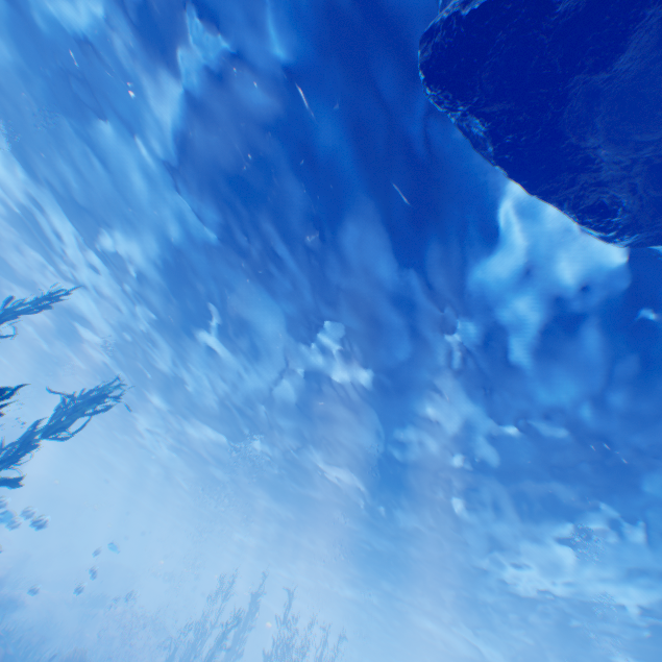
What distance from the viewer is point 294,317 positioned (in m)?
12.4

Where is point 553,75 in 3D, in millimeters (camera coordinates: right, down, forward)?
(3322, -3820, 5006)

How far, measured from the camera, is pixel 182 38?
8.16 metres

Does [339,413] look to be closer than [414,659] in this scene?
Yes

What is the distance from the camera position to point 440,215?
26.8ft

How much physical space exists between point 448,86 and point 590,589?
2095 cm

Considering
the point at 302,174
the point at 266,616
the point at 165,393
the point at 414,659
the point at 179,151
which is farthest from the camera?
the point at 266,616

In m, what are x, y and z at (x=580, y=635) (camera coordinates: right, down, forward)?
(13.57, 16.59, 18.16)

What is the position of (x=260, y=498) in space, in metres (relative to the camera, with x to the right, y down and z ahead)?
(-5.64, 13.36, 26.49)

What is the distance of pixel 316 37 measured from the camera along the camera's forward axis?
278 inches

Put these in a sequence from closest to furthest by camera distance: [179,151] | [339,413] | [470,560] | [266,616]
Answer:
[179,151] < [339,413] < [470,560] < [266,616]

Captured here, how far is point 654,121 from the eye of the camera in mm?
5446

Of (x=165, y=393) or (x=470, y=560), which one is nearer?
(x=470, y=560)

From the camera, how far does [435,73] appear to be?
17.6 ft

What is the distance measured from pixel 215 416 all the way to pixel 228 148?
15.9 m

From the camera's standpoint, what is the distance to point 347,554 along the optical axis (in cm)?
2579

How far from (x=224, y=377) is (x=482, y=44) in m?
16.0

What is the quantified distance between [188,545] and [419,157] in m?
68.7

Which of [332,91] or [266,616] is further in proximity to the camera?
[266,616]

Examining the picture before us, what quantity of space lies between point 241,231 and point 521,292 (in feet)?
28.0

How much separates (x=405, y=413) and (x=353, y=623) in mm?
41545

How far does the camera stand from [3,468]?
3189cm

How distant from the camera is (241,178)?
32.3 ft
